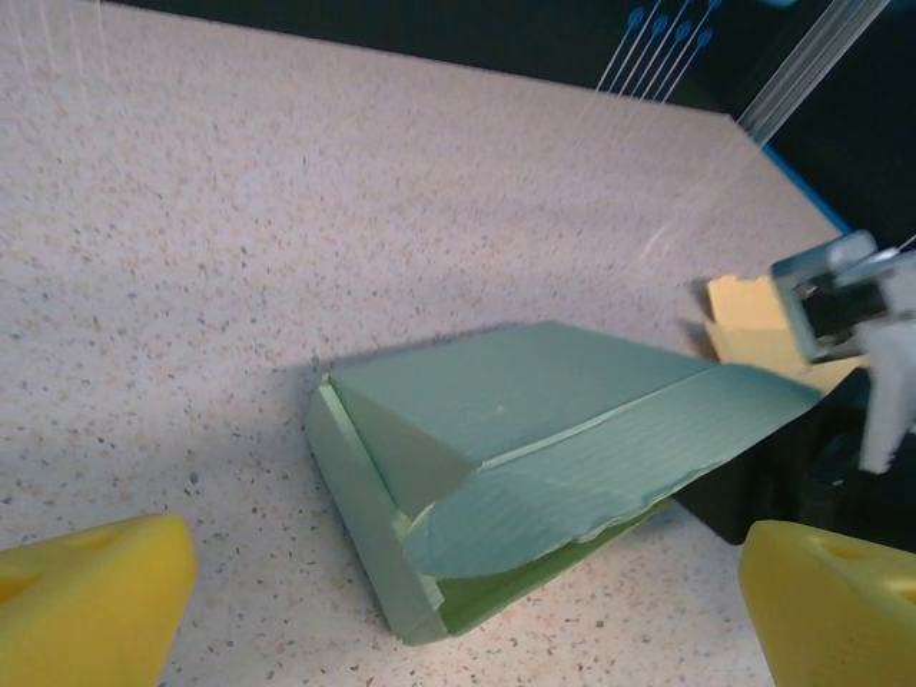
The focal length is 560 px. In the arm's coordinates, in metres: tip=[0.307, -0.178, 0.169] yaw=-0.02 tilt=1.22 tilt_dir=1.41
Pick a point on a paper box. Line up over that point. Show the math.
Paper box: pixel (501, 415)
Where the gripper would land: below the picture
Gap right in the picture: about 0.037 m
Gap up in the picture: about 0.076 m
Picture right, in the arm's axes = (cos(yaw), sin(yaw)) = (cos(-0.02), sin(-0.02)) = (1.000, -0.020)
Picture up, in the arm's axes = (-sin(yaw), cos(yaw)) = (0.020, 1.000)
Move = gap right * picture right + gap up * picture up = 0.037 * (1.000, -0.020) + 0.076 * (0.020, 1.000) = (0.039, 0.075) m
Target = tip + move = (0.307, -0.178) + (0.039, 0.075) = (0.346, -0.103) m
Distance to move = sqrt(0.039^2 + 0.075^2) = 0.085 m
Lined up before moving (within 0.02 m)? 0.085 >= 0.02, so no
